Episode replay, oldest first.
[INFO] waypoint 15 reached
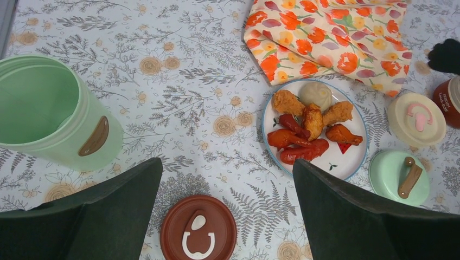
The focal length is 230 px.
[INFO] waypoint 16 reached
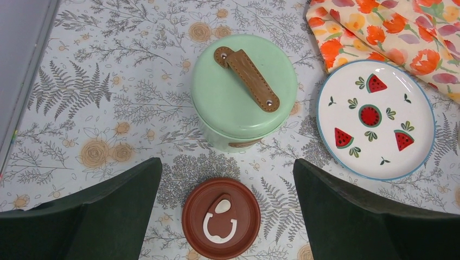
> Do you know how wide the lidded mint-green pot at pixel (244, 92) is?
roughly 4.1 in
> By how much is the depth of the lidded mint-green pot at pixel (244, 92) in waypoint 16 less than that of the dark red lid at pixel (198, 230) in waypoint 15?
4.9 in
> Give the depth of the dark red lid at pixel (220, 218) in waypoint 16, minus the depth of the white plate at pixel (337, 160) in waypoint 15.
-3.7 in
